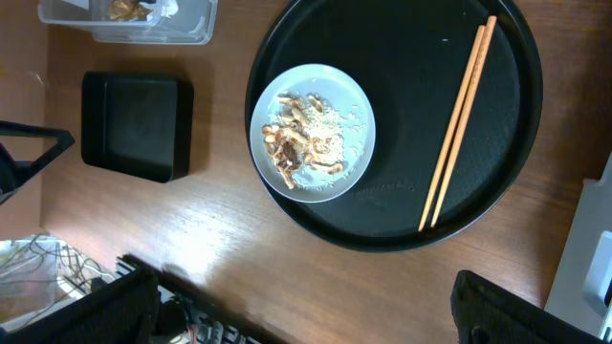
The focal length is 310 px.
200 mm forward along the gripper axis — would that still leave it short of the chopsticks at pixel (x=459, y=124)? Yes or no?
yes
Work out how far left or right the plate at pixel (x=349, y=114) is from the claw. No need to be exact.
59 mm right
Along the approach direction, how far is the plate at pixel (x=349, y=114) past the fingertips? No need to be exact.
333 mm
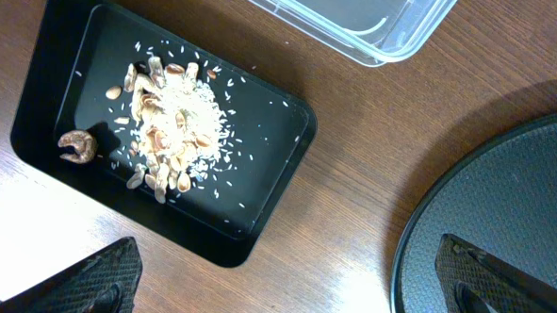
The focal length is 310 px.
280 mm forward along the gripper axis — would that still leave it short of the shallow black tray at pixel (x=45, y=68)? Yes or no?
no
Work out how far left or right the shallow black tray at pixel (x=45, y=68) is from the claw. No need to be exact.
239 mm left
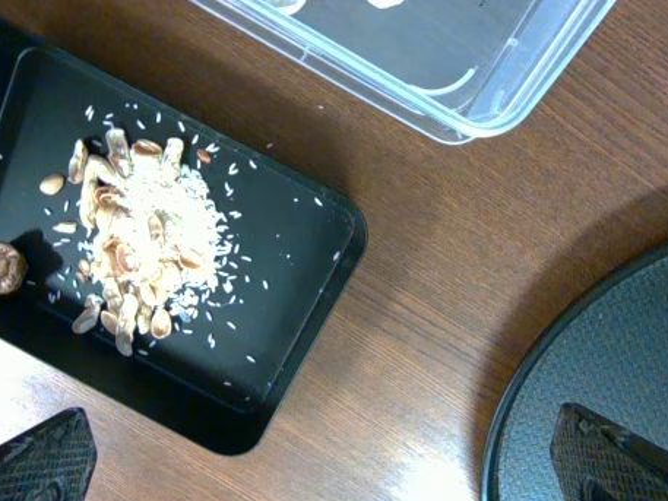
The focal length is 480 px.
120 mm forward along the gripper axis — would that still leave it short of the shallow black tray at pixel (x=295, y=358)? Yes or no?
yes
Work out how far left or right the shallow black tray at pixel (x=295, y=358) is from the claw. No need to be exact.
22 mm left
